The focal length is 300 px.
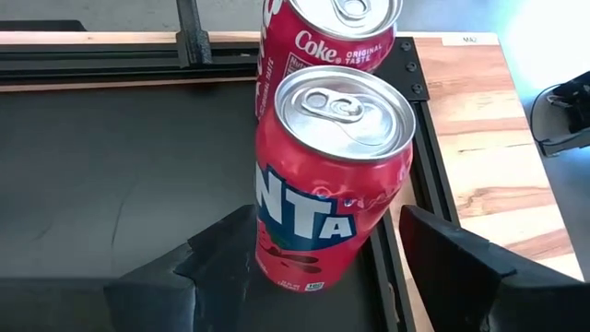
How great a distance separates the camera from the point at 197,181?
220 mm

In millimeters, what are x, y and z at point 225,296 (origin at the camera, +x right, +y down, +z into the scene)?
(-19, 33, 75)

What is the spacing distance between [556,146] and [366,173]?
151.4 centimetres

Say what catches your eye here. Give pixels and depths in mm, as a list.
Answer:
- red Fanta can (329, 175): 97 mm
- Coke can (328, 33): 123 mm

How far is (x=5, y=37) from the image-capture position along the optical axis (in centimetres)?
20.9

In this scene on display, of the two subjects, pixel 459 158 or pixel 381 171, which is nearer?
pixel 381 171

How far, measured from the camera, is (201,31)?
0.726 ft

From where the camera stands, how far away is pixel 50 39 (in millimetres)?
216

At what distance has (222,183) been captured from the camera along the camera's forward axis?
223 millimetres

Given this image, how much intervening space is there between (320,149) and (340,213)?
0.03 meters

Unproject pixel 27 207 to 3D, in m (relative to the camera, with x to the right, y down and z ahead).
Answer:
(-0.178, 0.027, 0.193)

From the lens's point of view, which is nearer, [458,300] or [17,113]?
[458,300]

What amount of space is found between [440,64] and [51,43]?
321mm

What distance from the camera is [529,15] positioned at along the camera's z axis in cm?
147.3

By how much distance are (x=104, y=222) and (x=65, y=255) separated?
0.03 m

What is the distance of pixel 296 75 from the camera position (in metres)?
0.11

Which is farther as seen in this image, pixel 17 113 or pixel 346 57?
pixel 17 113

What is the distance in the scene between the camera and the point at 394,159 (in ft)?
0.33
